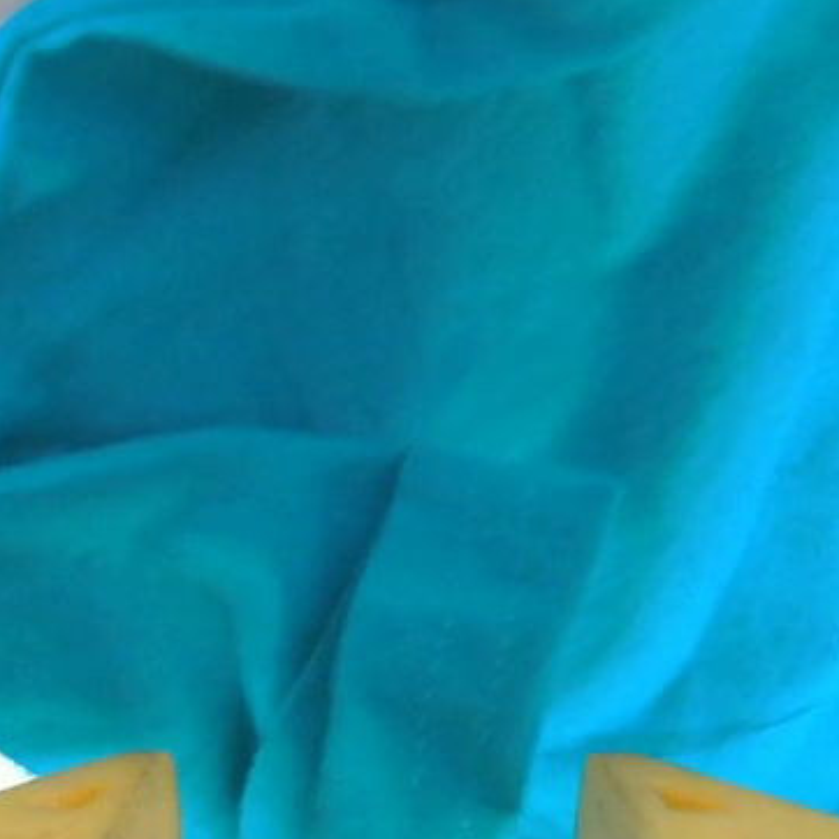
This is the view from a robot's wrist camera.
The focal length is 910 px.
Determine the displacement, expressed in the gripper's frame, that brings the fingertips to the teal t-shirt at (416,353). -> right: 0.4 cm, up: 2.7 cm, forward: 4.0 cm
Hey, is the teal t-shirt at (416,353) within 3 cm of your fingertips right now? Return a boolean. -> false
